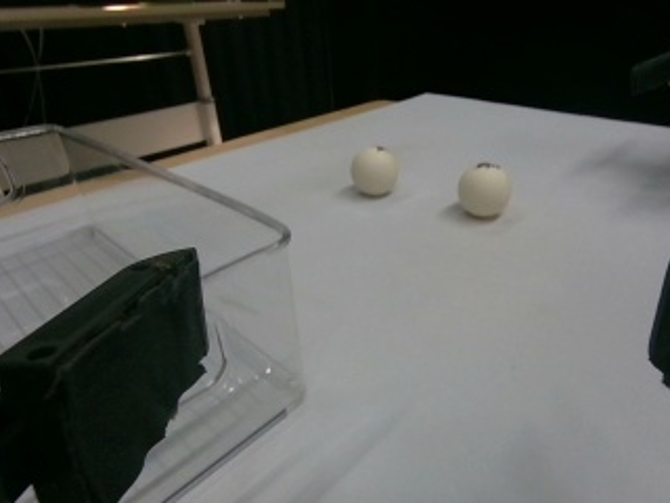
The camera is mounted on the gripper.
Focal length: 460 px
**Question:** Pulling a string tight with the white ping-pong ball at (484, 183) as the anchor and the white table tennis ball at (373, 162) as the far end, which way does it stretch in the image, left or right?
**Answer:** left

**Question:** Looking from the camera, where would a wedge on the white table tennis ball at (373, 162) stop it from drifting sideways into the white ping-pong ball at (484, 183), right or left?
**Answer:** right

